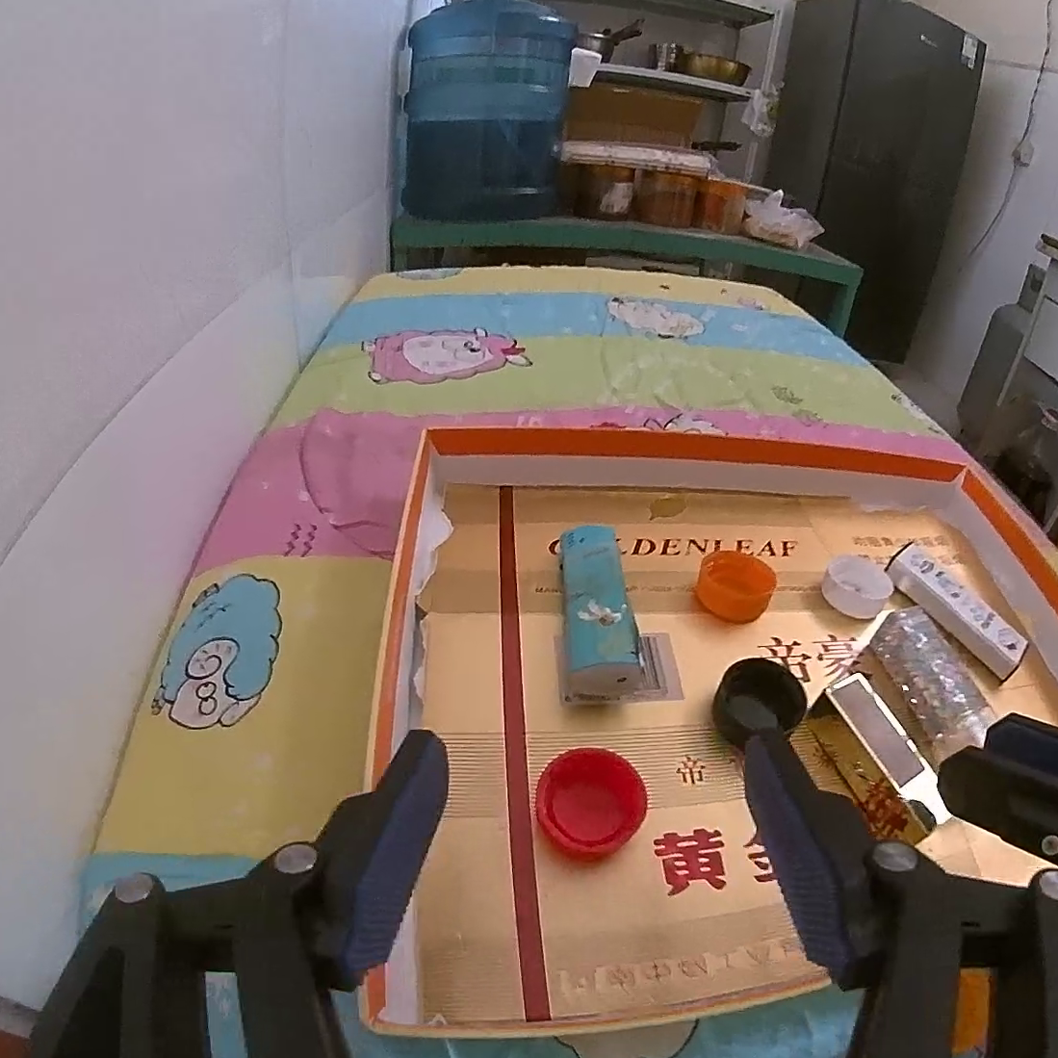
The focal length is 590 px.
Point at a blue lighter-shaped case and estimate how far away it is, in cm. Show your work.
Pixel: (598, 614)
Edges: (565, 613), (631, 609)
Span in pixels = sqrt((631 - 565)**2 + (613 - 609)**2) = 66 px
Actual span ~ 2.2 cm
Distance = focal length * actual span / span in pixels = 590 * 2.2 / 66 = 19.7 cm
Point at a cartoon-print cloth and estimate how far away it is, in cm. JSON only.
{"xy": [256, 706], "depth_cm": 17.4}
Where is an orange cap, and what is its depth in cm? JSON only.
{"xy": [737, 584], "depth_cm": 22.8}
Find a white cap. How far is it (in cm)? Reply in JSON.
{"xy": [855, 584], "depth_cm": 23.0}
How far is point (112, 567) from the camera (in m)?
0.164
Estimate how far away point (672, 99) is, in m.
0.788
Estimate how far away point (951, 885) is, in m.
0.065
